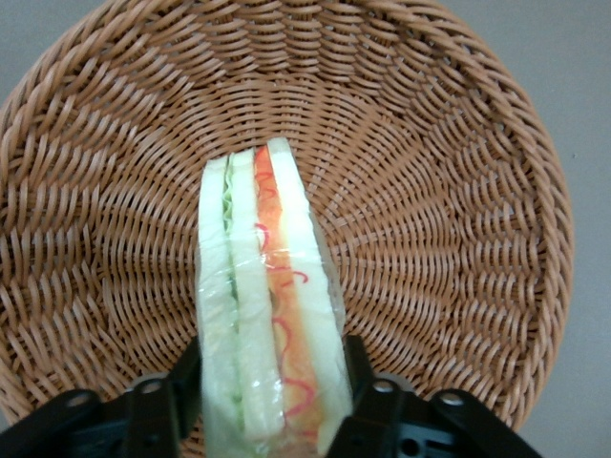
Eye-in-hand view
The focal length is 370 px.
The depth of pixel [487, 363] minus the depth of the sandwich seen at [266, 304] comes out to 7.1 cm.
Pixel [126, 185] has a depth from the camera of 21.2 cm.
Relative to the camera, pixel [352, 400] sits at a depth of 11.7 cm.
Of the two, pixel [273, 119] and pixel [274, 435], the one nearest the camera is pixel [274, 435].
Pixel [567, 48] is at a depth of 23.9 cm.
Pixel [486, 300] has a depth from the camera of 21.2 cm.
